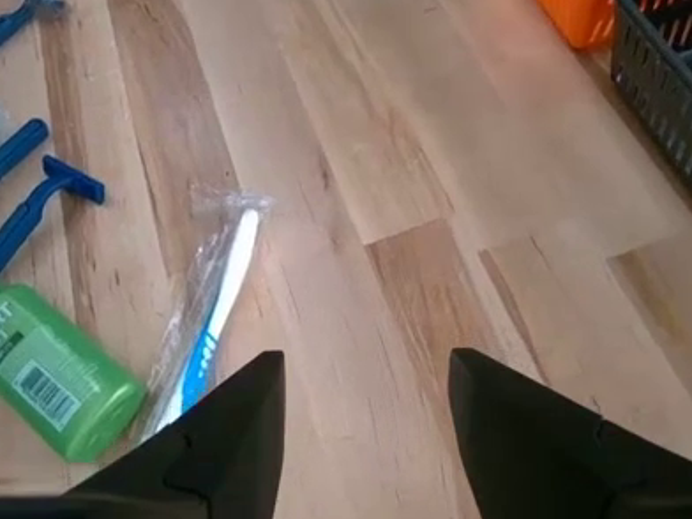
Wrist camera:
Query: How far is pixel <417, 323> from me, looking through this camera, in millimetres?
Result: 236
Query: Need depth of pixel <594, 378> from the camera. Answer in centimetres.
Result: 22.0
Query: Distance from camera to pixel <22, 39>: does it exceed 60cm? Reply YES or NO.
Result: NO
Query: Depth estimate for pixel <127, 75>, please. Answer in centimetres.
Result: 31.8
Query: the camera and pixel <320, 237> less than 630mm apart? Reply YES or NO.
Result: YES
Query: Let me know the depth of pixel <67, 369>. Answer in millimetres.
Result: 214
